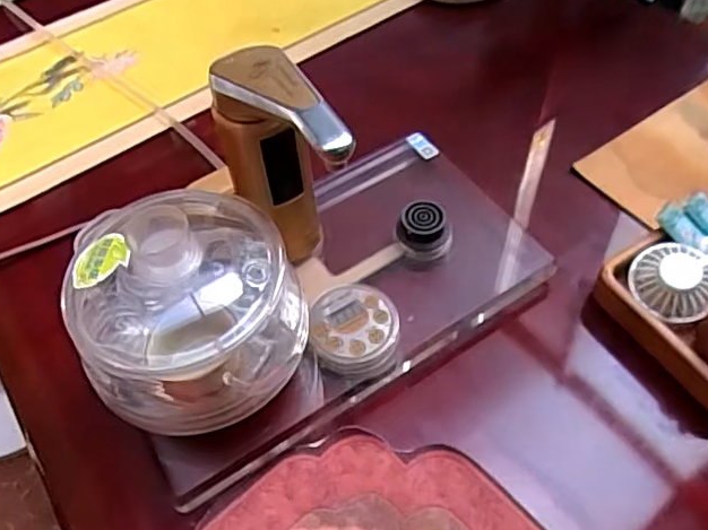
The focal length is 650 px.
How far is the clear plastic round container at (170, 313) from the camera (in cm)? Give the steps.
Edge pixels: (189, 187), (189, 436)
Real size ~ 17.2 cm
Size in pixels = 436 - 187 = 249 px
Distance from the camera = focal length * real size / size in pixels = 650 * 17.2 / 249 = 44.9 cm
